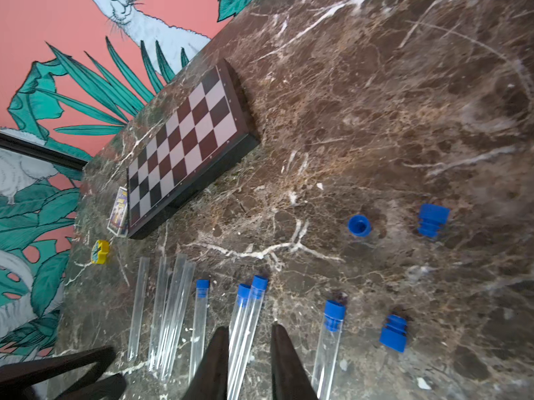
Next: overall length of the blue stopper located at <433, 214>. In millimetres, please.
22 millimetres.
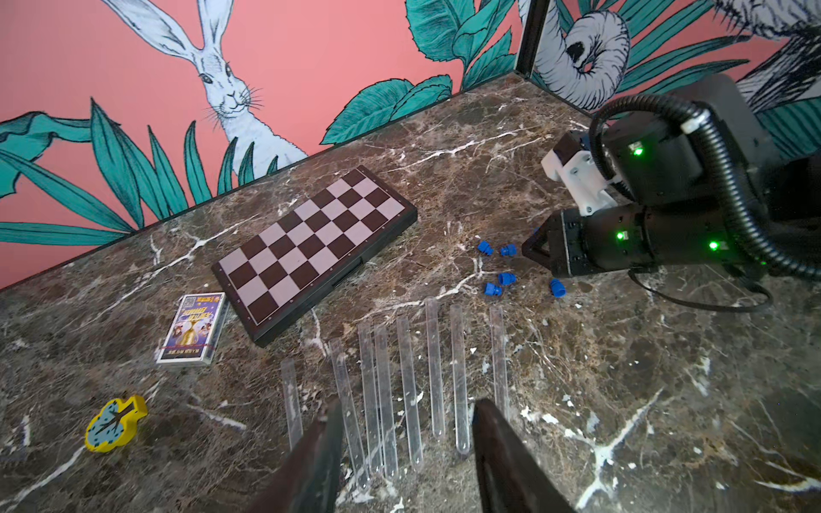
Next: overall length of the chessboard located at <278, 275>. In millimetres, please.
279 millimetres.
